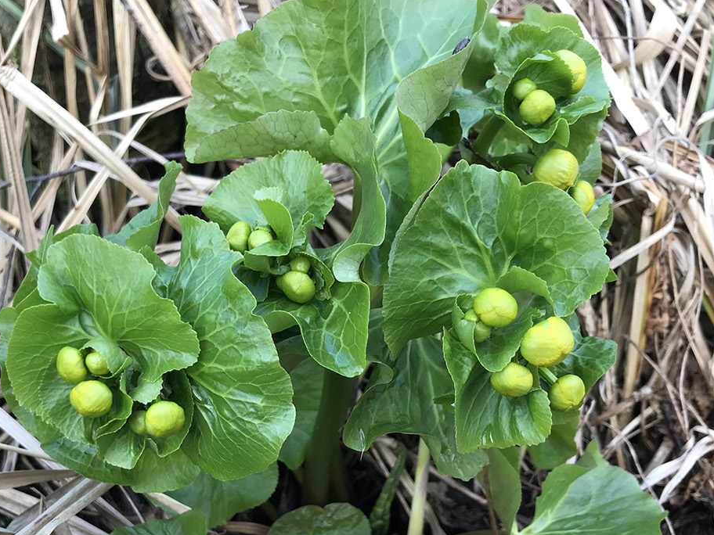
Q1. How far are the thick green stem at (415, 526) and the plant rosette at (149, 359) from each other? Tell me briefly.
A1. Close to 15.5 cm.

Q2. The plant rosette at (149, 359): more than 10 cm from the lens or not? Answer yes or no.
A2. yes

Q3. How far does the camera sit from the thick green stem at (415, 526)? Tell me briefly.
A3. Estimated at 39.0 cm.

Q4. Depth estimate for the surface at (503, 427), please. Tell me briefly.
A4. Close to 29.3 cm.

